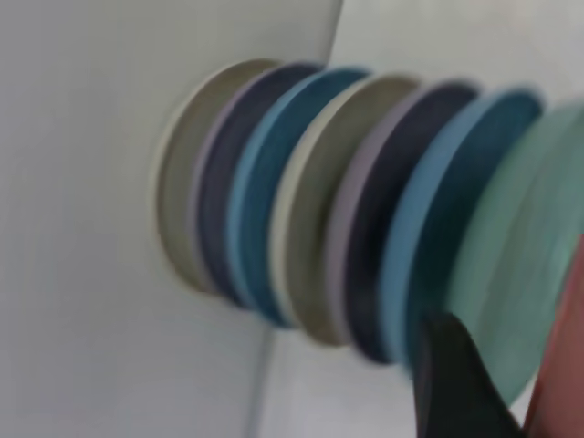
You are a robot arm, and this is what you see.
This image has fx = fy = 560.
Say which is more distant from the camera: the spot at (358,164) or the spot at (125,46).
the spot at (125,46)
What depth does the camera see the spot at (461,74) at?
45 cm
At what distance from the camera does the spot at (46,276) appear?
37 cm
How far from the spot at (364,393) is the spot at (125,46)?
35 cm
